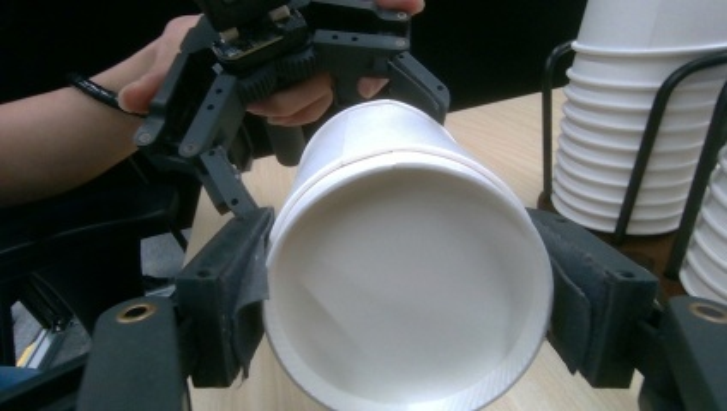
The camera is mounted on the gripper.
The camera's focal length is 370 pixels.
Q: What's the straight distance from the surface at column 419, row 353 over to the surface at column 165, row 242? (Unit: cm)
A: About 190.9 cm
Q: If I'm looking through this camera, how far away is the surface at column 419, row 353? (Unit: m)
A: About 0.077 m
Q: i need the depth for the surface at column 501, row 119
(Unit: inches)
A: About 19.8 in
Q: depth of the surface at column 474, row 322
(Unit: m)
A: About 0.076 m
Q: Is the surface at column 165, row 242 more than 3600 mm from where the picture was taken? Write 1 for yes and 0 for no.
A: 0
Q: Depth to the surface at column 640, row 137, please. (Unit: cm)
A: About 21.6 cm
